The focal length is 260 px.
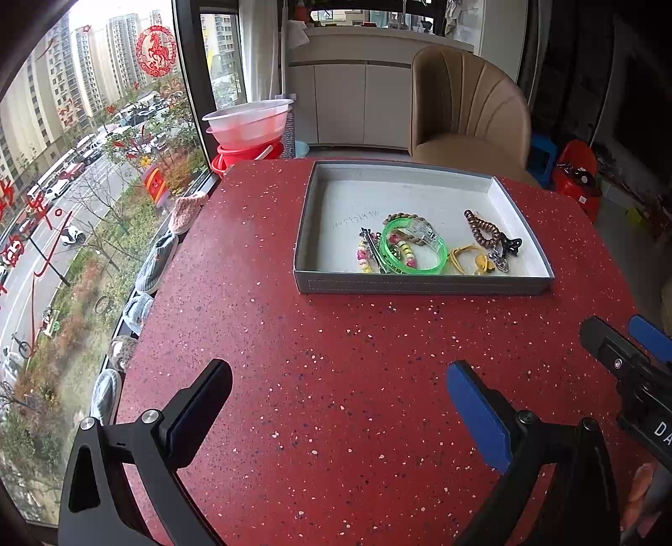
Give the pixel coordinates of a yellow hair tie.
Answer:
(468,258)

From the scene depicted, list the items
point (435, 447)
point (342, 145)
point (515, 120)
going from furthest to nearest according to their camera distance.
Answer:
1. point (342, 145)
2. point (515, 120)
3. point (435, 447)

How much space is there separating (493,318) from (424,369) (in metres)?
0.098

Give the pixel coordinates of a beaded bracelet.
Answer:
(363,256)

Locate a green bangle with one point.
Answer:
[414, 249]

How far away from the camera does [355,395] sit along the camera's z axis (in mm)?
196

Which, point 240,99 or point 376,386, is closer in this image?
point 376,386

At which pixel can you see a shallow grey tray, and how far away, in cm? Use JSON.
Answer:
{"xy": [420, 287], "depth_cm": 23.7}

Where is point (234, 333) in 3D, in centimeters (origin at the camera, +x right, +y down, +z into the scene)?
(-9.8, 4.4, 22.8)

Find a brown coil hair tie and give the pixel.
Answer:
(482, 231)

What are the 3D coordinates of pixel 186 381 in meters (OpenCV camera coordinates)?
(-0.140, 0.086, 0.197)

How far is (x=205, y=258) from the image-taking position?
284 mm

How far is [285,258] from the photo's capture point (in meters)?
0.282

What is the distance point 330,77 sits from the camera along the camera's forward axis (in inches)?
43.46

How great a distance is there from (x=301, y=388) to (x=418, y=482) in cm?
12.4

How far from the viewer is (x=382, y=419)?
0.603 feet

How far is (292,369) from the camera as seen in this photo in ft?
0.686

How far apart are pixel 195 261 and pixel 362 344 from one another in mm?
220

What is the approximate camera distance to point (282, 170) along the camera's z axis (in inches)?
15.84

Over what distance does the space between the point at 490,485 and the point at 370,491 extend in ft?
0.341

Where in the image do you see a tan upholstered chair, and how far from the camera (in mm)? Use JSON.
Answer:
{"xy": [466, 105], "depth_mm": 760}

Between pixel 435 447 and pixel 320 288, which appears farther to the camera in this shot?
pixel 320 288

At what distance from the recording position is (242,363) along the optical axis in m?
0.211
